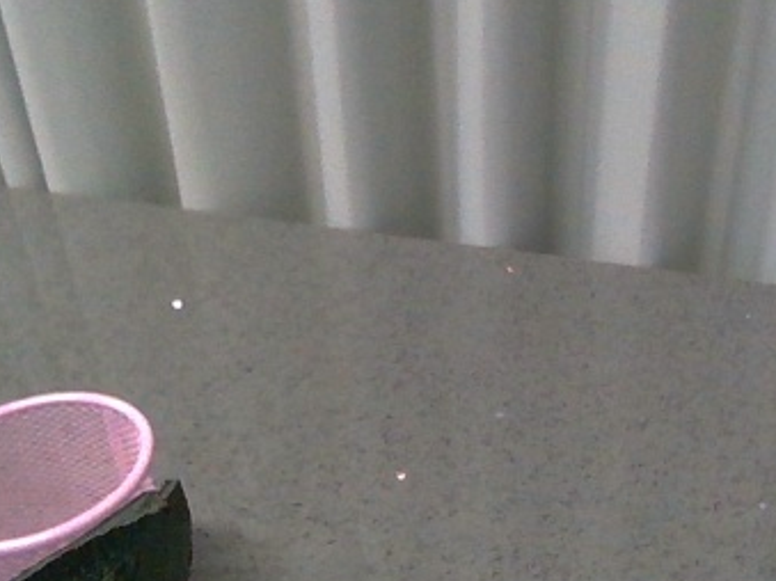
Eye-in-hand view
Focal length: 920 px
Prompt: The cup would end up on which side, left or right, if the picture were turned through 180°?
Response: Right

Prompt: If I poke the cup on its right side, will it slide toward the centre of the photo?
Response: No

